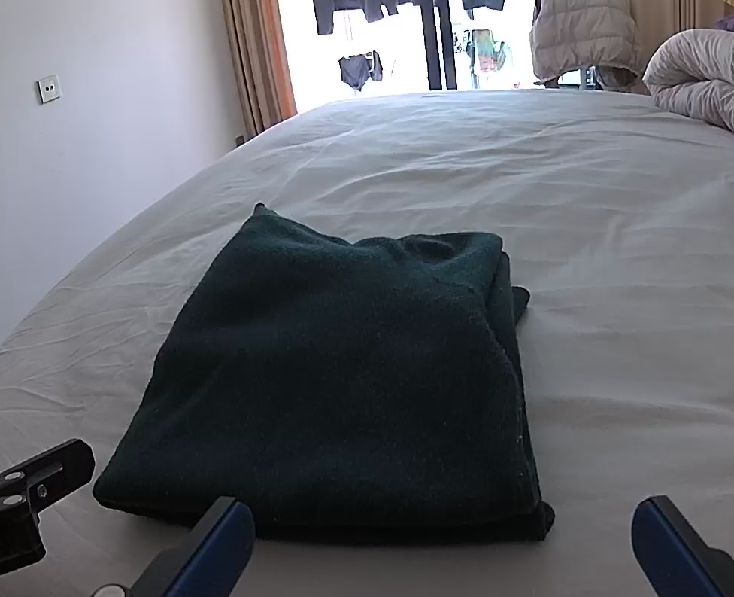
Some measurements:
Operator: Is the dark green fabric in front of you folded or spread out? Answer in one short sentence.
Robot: The dark green fabric is folded.
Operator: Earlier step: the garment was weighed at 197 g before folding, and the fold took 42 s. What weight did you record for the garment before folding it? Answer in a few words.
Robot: 197 g
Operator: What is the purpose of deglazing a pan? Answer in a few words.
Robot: Loosening browned bits for a sauce
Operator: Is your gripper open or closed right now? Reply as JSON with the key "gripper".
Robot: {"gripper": "open"}
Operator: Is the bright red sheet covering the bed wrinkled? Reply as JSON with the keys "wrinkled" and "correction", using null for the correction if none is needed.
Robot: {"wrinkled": true, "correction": "The sheet on the bed is white, not bright red."}
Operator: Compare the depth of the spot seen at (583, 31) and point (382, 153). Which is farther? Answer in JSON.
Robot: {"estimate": "spot seen at (583, 31)"}
